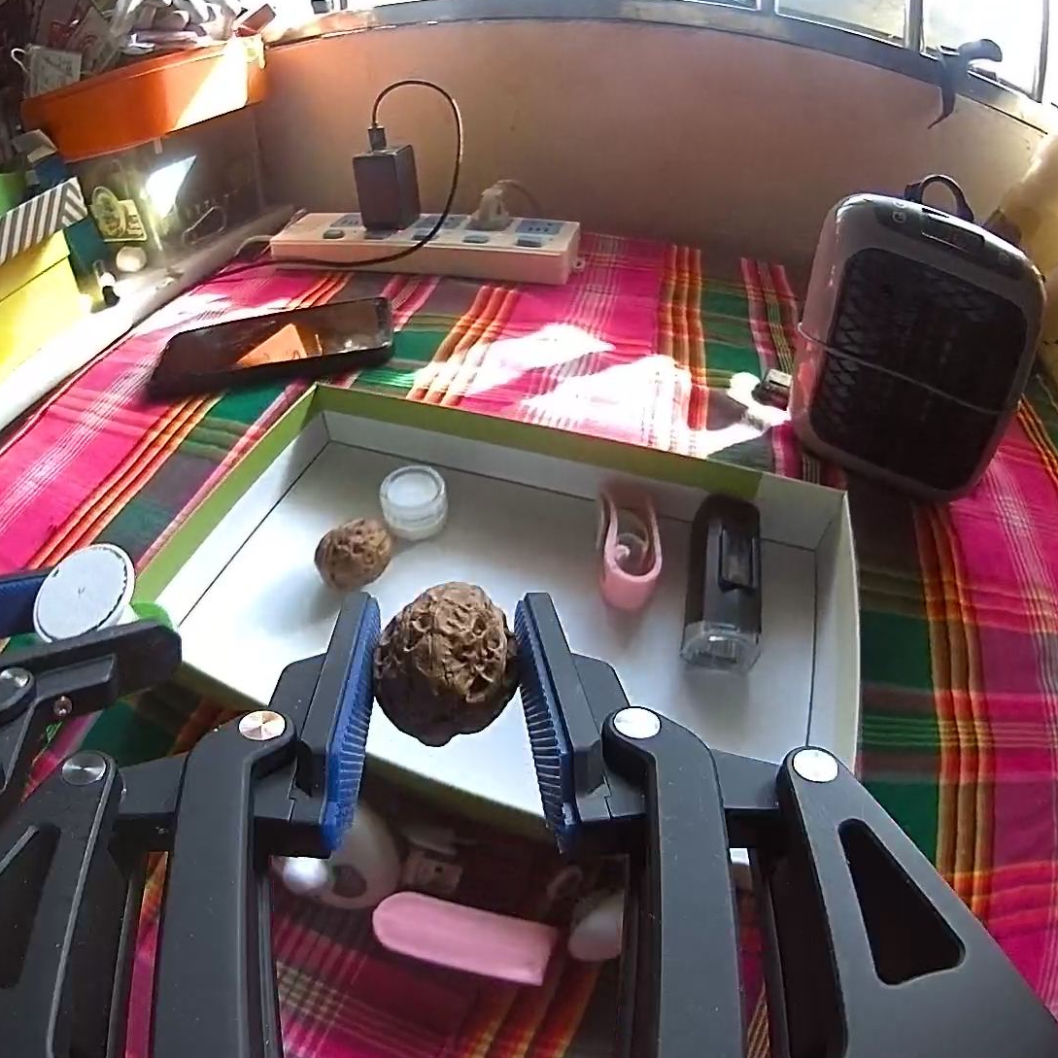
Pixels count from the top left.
If an ultrasonic sensor beside the lens pinged both, which echo would return first: the phone or the walnut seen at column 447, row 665? the walnut
Gust hitting the phone on its centre-facing side: would it move right or left in the photo? left
If a depth cutoff kept only the closer of the phone and the walnut, would the phone be cut out? yes
